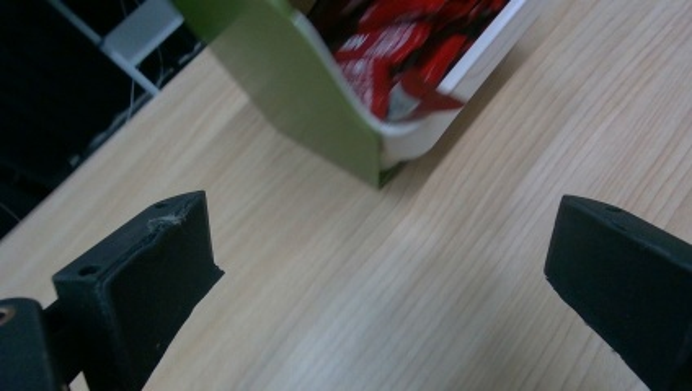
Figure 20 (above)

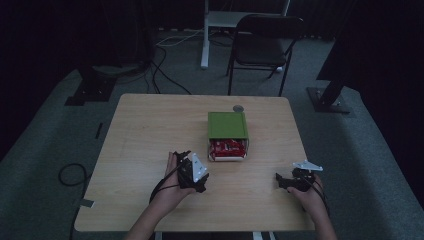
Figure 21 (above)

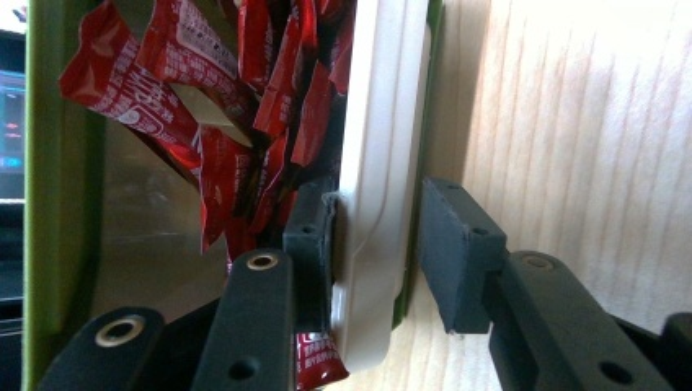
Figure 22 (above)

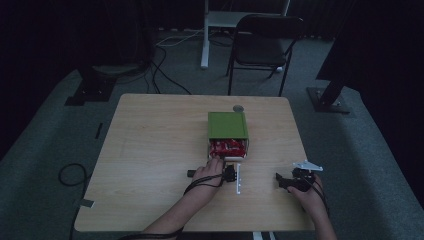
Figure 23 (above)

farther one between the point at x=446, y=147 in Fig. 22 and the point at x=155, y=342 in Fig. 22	the point at x=446, y=147 in Fig. 22
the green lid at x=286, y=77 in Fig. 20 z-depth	16 cm
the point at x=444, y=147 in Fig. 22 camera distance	15 cm
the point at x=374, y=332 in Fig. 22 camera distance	9 cm
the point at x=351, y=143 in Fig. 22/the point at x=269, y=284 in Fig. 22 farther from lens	the point at x=351, y=143 in Fig. 22
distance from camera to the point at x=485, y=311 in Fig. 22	8 cm
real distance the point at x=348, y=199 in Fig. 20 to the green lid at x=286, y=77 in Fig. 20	9 cm
